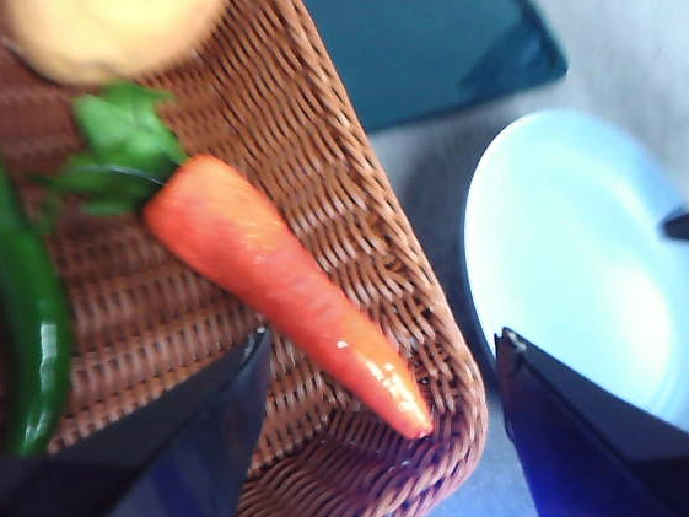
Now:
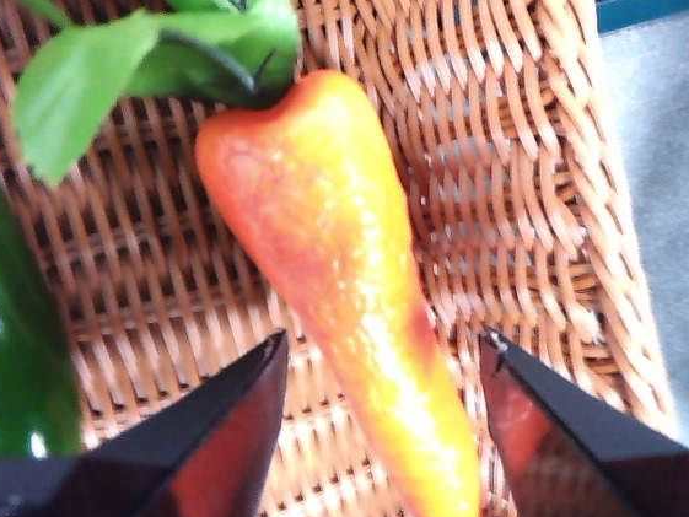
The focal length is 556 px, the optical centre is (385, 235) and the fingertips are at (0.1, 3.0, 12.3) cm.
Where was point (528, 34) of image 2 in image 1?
[315, 103]
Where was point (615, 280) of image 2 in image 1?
[391, 217]
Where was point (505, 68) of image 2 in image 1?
[308, 123]
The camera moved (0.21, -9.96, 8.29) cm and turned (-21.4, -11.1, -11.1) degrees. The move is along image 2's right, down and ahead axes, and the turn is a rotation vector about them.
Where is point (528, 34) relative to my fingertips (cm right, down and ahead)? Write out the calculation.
Same point in image 1: (315, 103)
Lens distortion: small
Corrected for the turn = (315, 103) rotated by (21.4, 11.1, 11.1) degrees = (476, -152)
Parallax in y = -152 - 34 = -186 px
Pixels from centre = -152 - 235 = -387 px
Depth = (focal length * move down - pixels from centre * move ahead) / parallax = (556 * (-9.96) - (-387) * 8.29) / (-186) = (-5537.76 - (-3208.23)) / (-186) = -2329.53 / (-186) = 12.5 cm
Right of the camera = (x - centre x) * depth / focal length = (528 - 385) * 12.5 / 556 = 3.2 cm
Down from the camera = (y - centre y) * depth / focal length = (34 - 235) * 12.5 / 556 = -4.5 cm
From the fingertips = (right, down, depth) - fingertips = (3.2, -4.5, 12.5) - (0.1, 3.0, 12.3) = (3.1, -7.5, 0.2) cm
Between the fingers? no
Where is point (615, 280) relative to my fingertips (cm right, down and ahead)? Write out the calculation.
Same point in image 1: (391, 217)
Lens distortion: small
Corrected for the turn = (391, 217) rotated by (21.4, 11.1, 11.1) degrees = (532, 7)
Parallax in y = 7 - 280 = -273 px
Pixels from centre = 7 - 235 = -228 px
Depth = (focal length * move down - pixels from centre * move ahead) / parallax = (556 * (-9.96) - (-228) * 8.29) / (-273) = (-5537.76 - (-1890.12)) / (-273) = -3647.64 / (-273) = 13.4 cm
Right of the camera = (x - centre x) * depth / focal length = (615 - 385) * 13.4 / 556 = 5.5 cm
Down from the camera = (y - centre y) * depth / focal length = (280 - 235) * 13.4 / 556 = 1.1 cm
From the fingertips = (right, down, depth) - fingertips = (5.5, 1.1, 13.4) - (0.1, 3.0, 12.3) = (5.4, -1.9, 1.1) cm
Between the fingers? no
